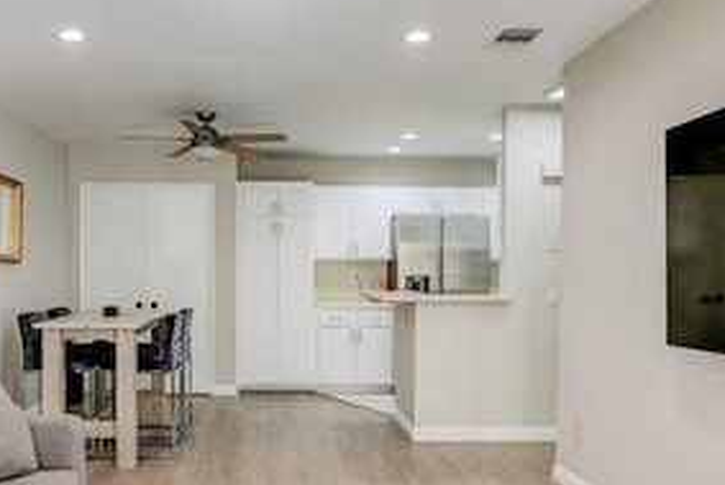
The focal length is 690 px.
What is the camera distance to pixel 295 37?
3596 millimetres

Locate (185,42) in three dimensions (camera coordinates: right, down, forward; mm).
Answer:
(-961, -1062, 3596)

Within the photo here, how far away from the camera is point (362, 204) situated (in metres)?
7.65

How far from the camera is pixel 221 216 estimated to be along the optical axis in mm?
6913

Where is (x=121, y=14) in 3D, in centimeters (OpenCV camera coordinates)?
(-115, -107, 314)

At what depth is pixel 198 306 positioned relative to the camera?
682 centimetres

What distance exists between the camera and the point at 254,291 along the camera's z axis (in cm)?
709

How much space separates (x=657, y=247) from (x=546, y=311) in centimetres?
205

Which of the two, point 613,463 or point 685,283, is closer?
point 685,283

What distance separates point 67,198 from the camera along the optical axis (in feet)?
21.6

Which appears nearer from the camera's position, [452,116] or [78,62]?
[78,62]

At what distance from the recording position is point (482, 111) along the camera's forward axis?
552cm

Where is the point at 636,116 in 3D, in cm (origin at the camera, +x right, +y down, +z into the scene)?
(127, -60, 358)

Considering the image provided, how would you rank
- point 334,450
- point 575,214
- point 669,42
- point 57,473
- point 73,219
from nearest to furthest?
1. point 57,473
2. point 669,42
3. point 575,214
4. point 334,450
5. point 73,219

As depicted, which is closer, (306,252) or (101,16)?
(101,16)

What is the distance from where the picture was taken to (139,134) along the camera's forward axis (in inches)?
241

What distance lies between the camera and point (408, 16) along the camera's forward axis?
3.39 m

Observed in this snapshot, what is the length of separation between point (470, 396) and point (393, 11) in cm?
311

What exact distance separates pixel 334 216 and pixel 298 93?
9.54 ft

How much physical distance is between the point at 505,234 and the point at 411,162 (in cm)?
289

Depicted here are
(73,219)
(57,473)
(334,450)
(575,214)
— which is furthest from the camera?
(73,219)

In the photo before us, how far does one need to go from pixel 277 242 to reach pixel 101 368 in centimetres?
275

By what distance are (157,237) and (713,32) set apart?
5145 mm
